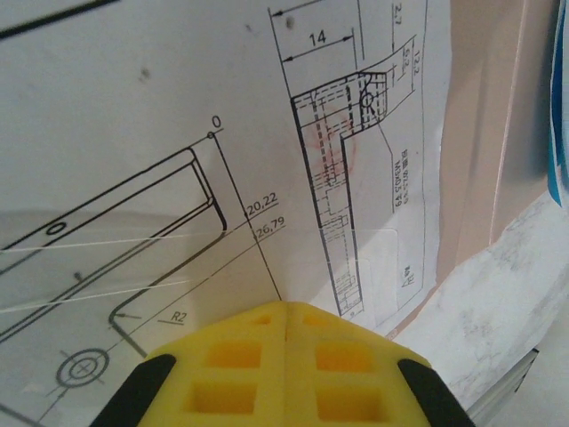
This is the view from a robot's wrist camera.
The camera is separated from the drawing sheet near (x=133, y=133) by 5 centimeters.
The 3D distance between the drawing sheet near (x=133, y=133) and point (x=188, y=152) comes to 1 centimeter.
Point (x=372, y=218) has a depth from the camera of 10 centimeters.
